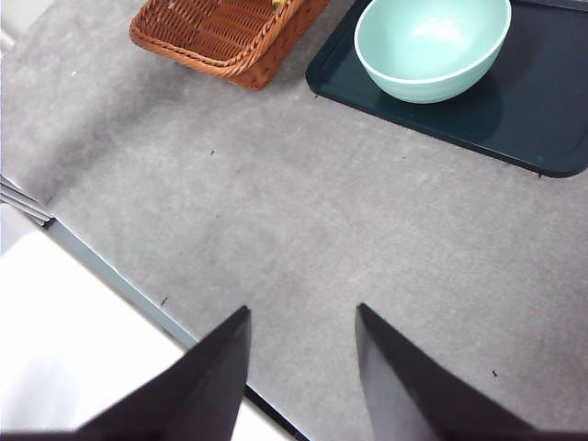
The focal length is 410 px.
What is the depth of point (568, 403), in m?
0.251
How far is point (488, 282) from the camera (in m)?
0.295
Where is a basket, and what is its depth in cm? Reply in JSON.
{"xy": [235, 40], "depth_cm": 47.9}
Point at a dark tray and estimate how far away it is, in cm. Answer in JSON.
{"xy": [524, 117], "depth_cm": 33.2}
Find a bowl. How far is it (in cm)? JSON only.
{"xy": [425, 50], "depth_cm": 38.5}
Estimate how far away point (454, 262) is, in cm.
30.8
